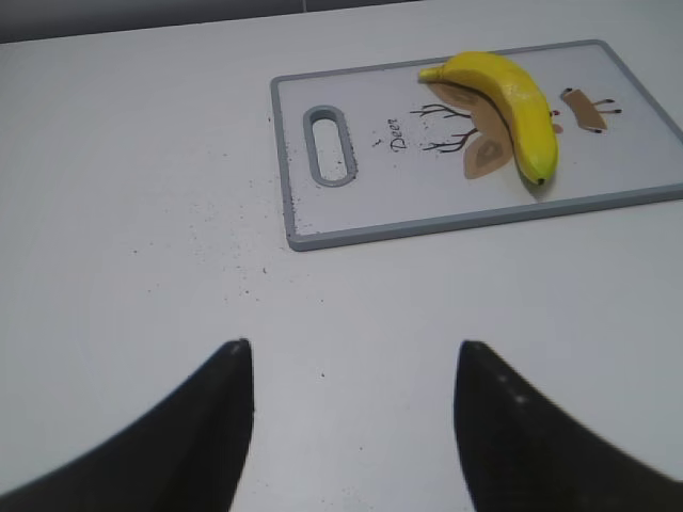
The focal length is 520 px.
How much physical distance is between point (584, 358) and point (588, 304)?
44 mm

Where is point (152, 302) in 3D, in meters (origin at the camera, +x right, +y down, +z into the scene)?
(-0.146, 0.047, 0.399)

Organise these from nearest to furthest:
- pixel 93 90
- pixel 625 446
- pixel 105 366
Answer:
pixel 625 446
pixel 105 366
pixel 93 90

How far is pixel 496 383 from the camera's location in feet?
0.316

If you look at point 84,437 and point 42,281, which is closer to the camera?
point 84,437

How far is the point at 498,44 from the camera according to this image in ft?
1.891

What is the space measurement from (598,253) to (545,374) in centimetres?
11.4

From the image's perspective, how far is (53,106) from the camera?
0.560m

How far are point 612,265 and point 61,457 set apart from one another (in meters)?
0.400

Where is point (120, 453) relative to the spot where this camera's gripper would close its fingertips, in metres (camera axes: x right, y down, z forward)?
(-0.033, -0.003, -0.047)

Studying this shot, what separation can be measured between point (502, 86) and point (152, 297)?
1.146 ft

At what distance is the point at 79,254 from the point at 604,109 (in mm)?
484

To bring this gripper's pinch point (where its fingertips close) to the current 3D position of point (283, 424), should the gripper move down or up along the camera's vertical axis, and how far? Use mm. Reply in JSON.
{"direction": "down", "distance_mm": 85}

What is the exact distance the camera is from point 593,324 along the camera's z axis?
1.194ft

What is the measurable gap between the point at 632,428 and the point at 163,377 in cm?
30.1

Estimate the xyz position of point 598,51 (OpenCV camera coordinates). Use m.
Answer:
(0.265, -0.197, 0.551)

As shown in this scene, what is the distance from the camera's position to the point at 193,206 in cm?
45.8

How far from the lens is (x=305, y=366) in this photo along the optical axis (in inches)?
14.12

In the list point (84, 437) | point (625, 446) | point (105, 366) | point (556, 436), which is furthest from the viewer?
point (105, 366)

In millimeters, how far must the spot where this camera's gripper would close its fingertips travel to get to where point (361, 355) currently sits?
245

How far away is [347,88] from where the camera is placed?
54.2cm

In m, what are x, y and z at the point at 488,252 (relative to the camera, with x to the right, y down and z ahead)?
(0.112, 0.009, 0.407)

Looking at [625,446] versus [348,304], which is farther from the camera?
[348,304]

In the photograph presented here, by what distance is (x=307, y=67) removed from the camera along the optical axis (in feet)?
1.883

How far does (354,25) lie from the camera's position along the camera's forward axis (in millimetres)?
621

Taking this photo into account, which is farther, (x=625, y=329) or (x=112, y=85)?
(x=112, y=85)

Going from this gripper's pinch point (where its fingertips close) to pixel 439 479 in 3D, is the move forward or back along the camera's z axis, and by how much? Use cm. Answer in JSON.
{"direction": "forward", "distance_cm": 18.9}
